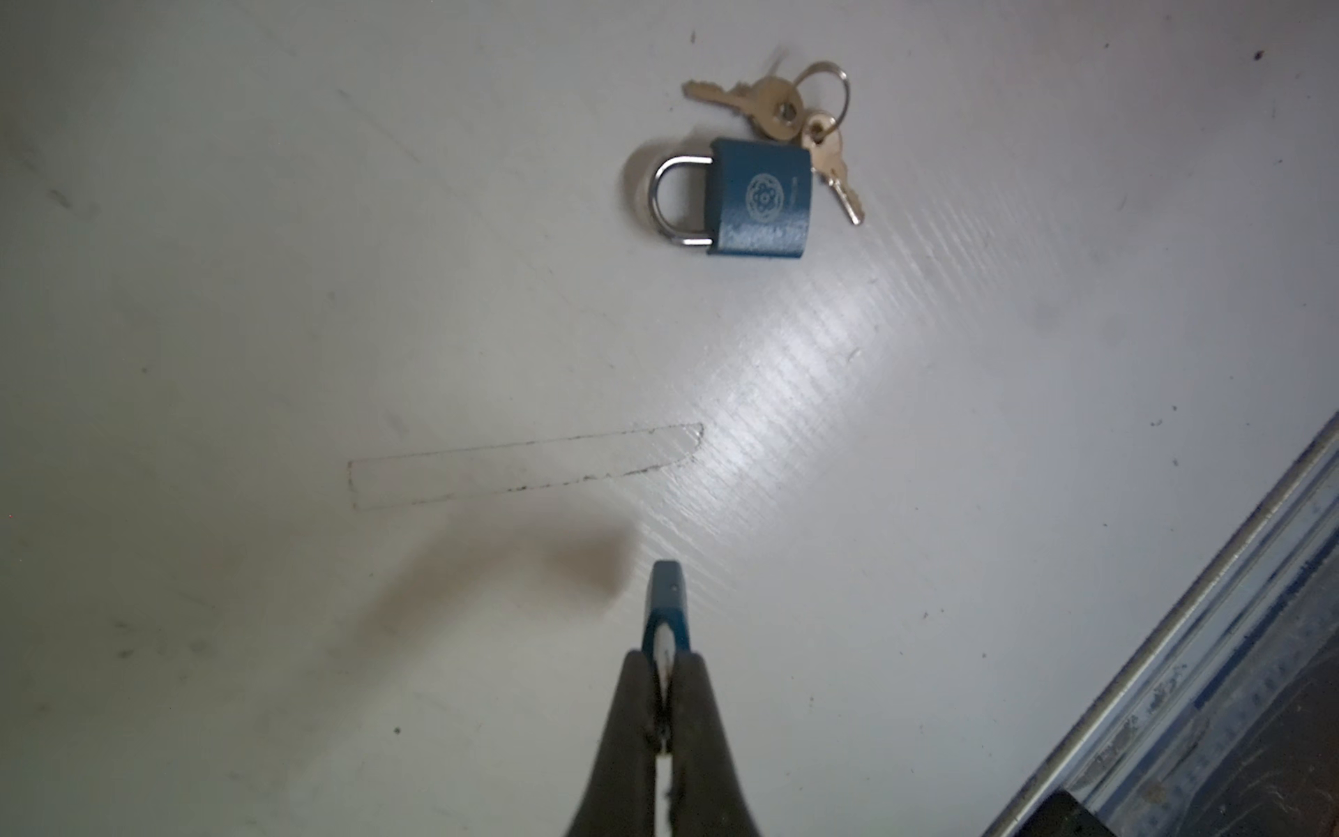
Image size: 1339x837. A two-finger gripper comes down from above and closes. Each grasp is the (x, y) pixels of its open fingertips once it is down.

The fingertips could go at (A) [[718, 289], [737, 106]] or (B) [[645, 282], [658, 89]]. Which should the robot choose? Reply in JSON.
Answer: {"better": "A", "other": "slips"}

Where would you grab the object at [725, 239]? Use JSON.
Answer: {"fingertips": [[725, 303], [735, 91]]}

